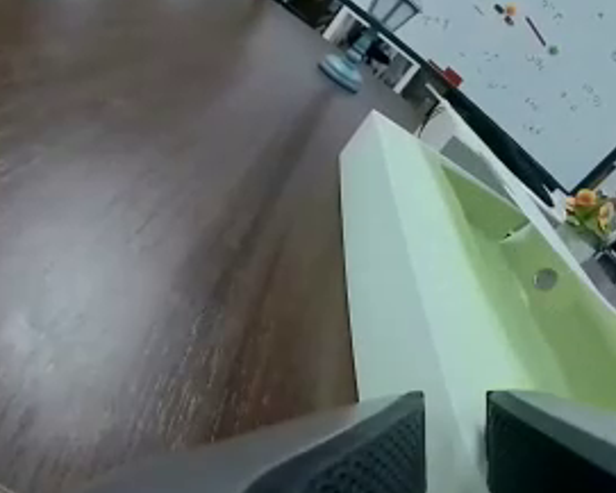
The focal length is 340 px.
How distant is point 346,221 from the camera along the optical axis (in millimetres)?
236

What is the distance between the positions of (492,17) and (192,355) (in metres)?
1.040

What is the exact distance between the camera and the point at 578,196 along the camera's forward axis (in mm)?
455

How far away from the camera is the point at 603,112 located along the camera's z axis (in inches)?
30.43

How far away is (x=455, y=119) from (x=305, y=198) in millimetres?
295

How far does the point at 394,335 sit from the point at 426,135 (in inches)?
14.96

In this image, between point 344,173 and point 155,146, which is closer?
point 155,146

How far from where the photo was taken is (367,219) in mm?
210

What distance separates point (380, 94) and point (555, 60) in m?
0.648

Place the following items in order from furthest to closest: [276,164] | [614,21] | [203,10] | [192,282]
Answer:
[614,21] → [203,10] → [276,164] → [192,282]

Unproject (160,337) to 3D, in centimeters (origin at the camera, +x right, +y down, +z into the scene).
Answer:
(-5.5, 3.2, 13.0)

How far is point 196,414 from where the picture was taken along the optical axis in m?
0.117

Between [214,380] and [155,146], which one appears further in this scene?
[155,146]

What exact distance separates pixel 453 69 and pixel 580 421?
40.11 inches

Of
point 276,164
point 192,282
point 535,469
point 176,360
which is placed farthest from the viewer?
point 276,164

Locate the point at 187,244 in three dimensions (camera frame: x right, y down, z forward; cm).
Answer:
(-5.5, -0.1, 16.6)

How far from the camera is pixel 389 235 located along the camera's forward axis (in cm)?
18.0

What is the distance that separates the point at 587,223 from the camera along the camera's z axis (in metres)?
0.433

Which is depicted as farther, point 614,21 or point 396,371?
point 614,21

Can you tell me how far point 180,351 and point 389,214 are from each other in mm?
122

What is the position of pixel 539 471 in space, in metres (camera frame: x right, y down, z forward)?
(0.054, 0.062, 0.066)

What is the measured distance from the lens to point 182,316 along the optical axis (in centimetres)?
14.0

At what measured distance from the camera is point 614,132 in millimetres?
798
